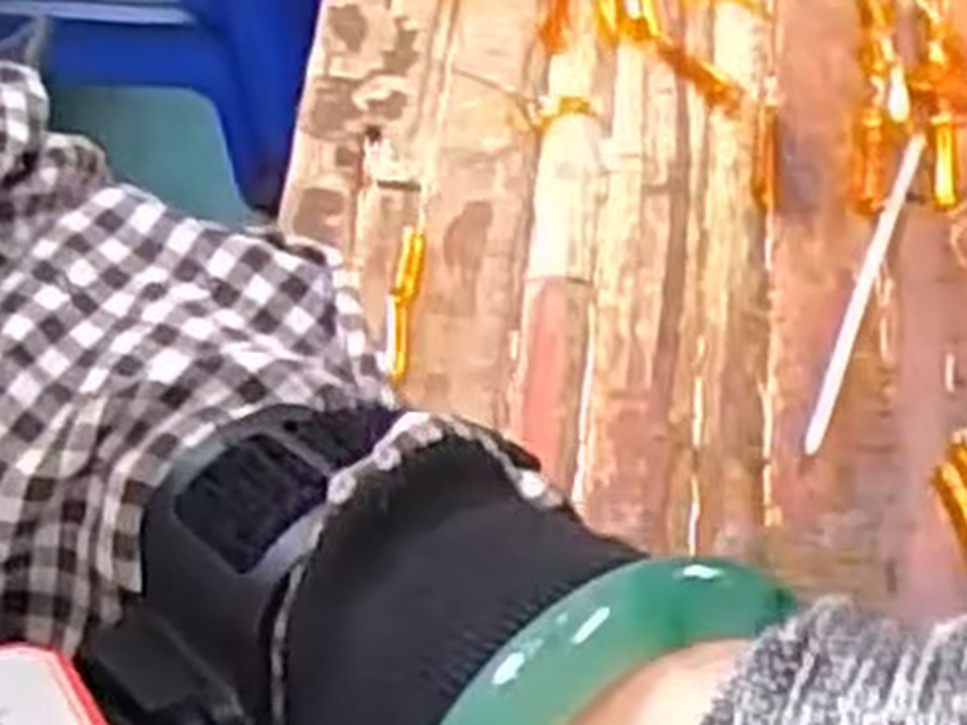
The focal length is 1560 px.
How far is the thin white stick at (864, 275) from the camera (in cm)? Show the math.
Opposite edges: (918, 132), (805, 455)
Actual size ≈ 8.9 cm
Size in the image = √((918 − 805)² + (455 − 132)²) = 342 px
Depth = focal length × actual size ÷ size in the image = 1560 × 8.9 ÷ 342 = 40.6 cm
